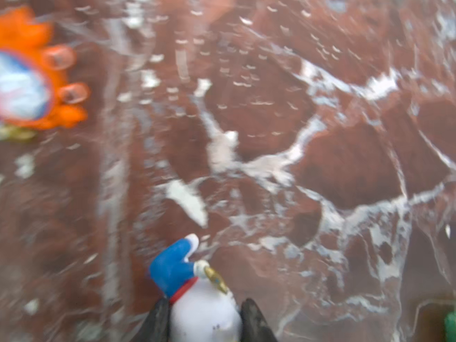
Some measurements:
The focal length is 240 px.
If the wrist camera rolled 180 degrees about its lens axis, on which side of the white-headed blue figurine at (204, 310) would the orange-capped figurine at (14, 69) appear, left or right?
Right
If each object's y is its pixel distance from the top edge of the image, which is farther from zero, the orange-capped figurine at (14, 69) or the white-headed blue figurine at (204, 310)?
The white-headed blue figurine
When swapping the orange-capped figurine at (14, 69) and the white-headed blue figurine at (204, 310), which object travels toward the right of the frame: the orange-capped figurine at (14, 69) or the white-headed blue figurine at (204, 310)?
The orange-capped figurine
